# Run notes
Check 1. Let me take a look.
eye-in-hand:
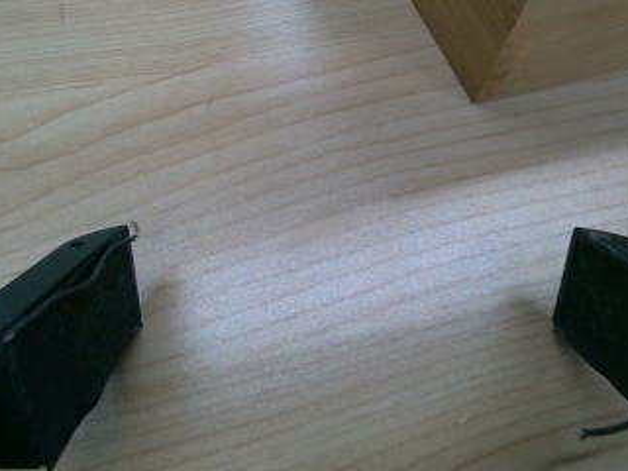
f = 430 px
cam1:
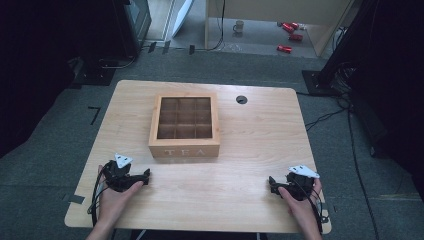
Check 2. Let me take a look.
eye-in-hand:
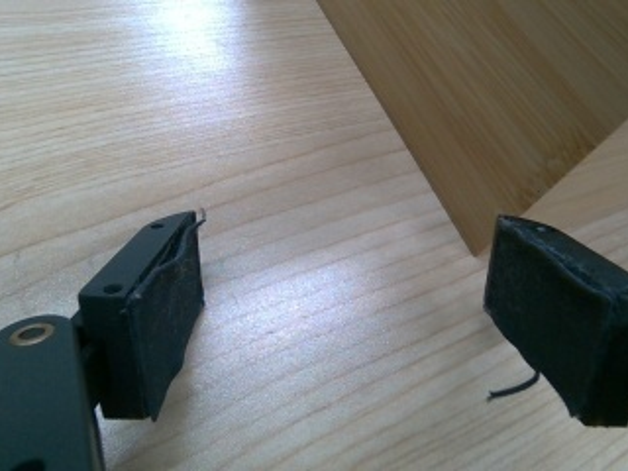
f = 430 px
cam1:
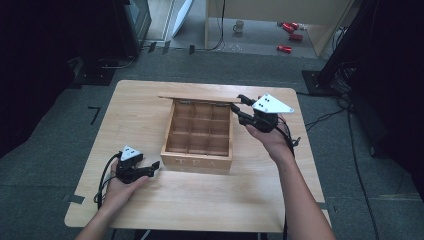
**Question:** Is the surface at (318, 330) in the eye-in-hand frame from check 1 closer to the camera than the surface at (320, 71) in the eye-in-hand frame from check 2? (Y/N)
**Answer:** Y

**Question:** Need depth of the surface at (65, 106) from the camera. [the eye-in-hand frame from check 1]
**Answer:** 12.1 centimetres

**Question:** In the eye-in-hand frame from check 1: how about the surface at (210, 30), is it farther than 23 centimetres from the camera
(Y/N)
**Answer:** N

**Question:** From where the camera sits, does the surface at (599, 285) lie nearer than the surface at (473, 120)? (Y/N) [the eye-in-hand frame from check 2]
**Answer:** Y

